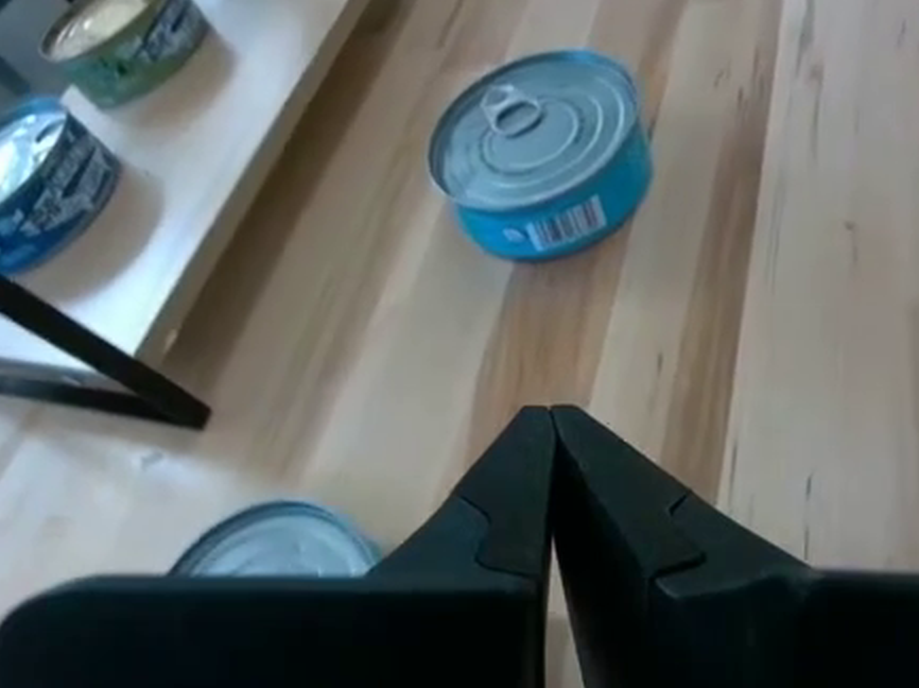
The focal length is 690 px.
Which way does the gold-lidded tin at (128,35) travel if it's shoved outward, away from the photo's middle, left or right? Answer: left
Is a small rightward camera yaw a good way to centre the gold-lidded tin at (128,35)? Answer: no
